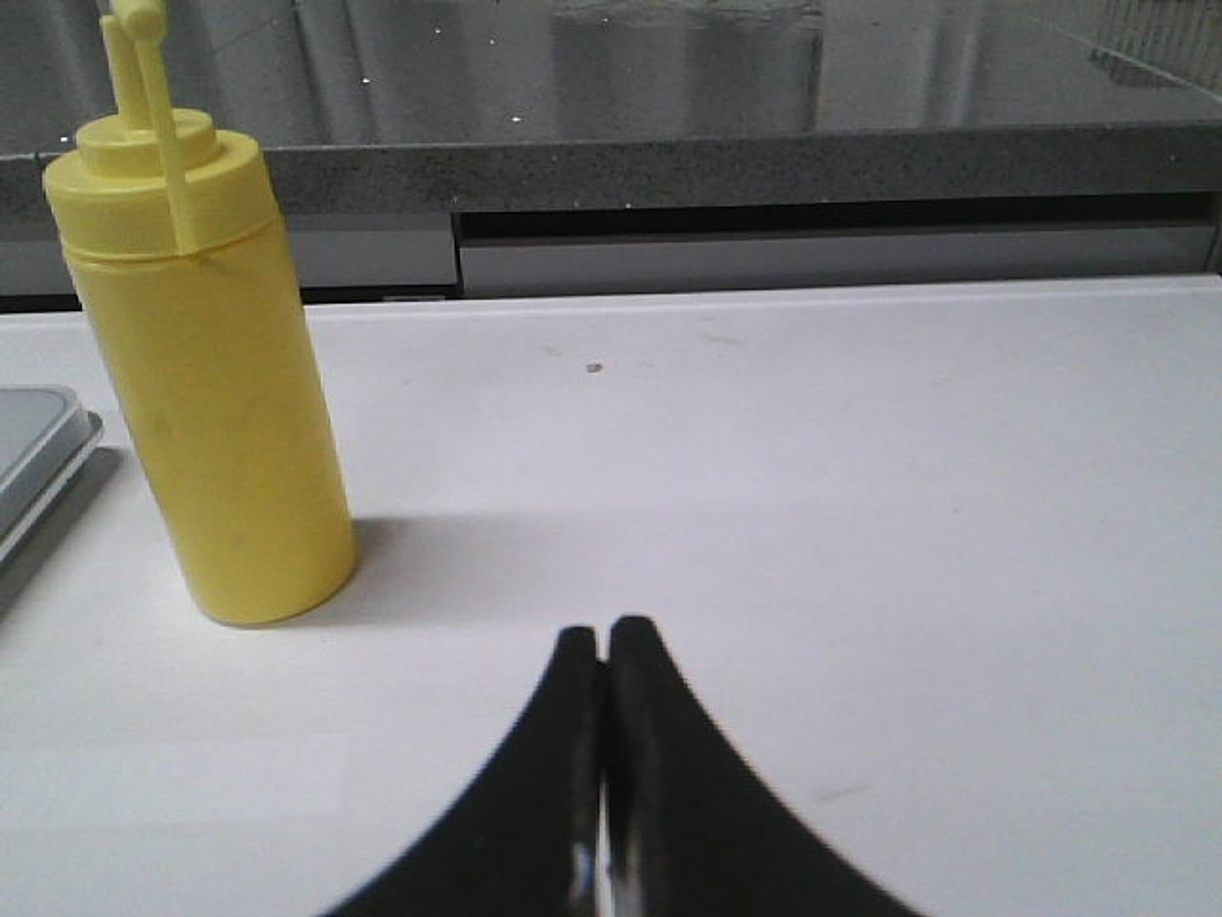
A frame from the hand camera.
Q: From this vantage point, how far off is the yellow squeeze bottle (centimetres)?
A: ~26.6 centimetres.
